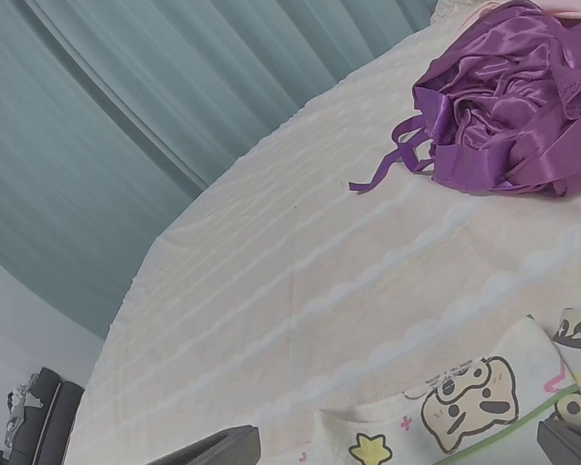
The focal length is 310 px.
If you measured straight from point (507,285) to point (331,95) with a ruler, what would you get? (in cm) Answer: 90.9 cm
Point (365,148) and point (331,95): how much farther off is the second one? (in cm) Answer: 49.8 cm
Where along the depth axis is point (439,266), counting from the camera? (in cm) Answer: 19.4 cm
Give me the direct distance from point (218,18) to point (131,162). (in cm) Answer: 77.7 cm
